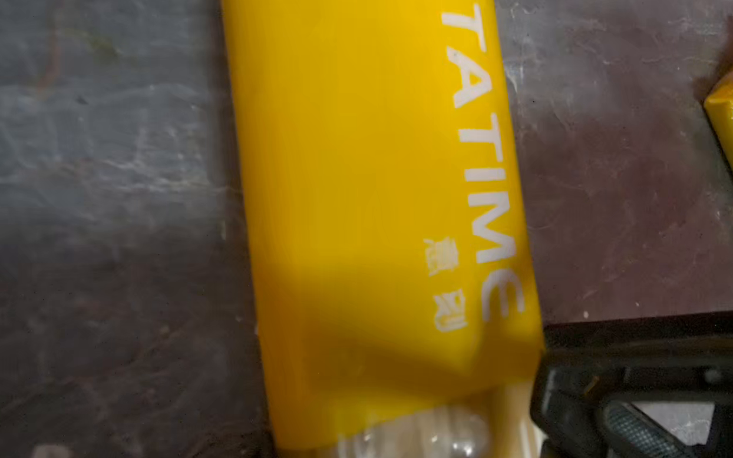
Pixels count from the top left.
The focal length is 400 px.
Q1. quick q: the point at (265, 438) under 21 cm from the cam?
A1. yep

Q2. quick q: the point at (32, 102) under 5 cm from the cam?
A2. nope

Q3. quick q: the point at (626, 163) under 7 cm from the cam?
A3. nope

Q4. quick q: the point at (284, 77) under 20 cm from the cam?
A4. yep

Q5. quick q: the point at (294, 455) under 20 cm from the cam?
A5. yep

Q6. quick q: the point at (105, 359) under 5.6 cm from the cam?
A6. nope

